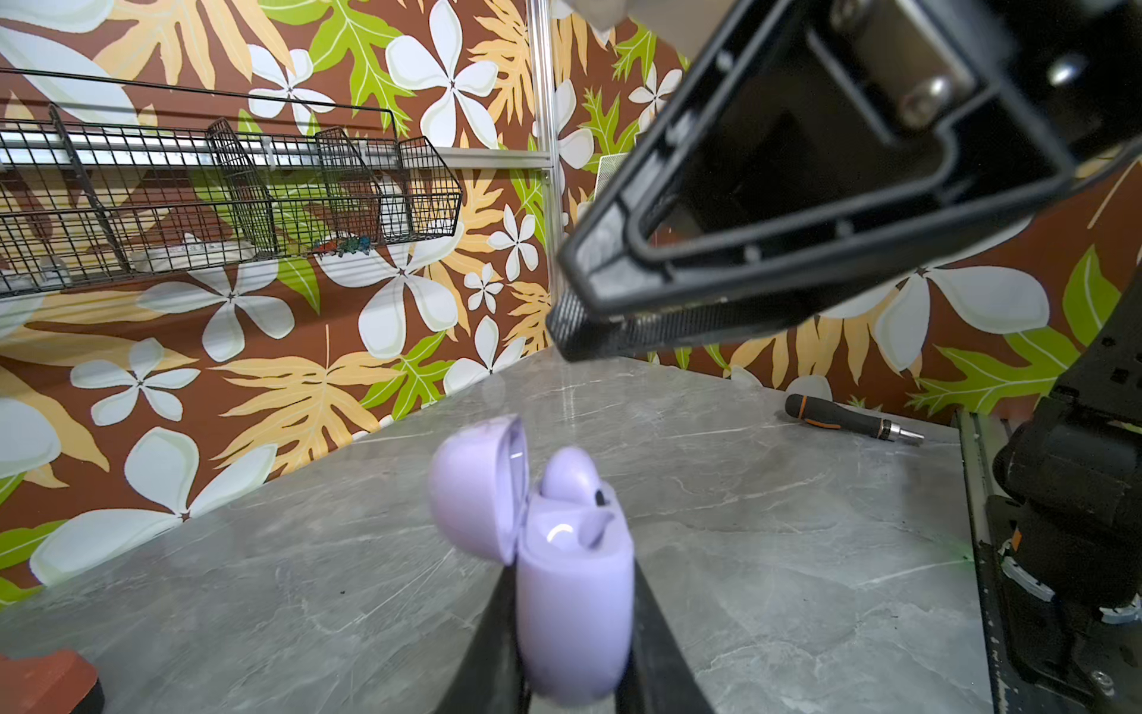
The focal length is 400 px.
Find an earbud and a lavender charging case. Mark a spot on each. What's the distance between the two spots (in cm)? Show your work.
Earbud: pixel (573, 467), depth ~ 8.4 cm
Lavender charging case: pixel (568, 546), depth ~ 6.8 cm
Gap across the image ~ 0.8 cm
Depth gap = 8.4 - 6.8 = 1.6 cm
Total distance = sqrt(gap across the image**2 + depth gap**2) = sqrt(0.8**2 + 1.6**2) = 1.8 cm
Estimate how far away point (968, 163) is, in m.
0.069
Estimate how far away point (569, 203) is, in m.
0.912
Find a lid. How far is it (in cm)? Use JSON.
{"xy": [477, 472], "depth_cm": 6.9}
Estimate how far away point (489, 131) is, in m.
0.776
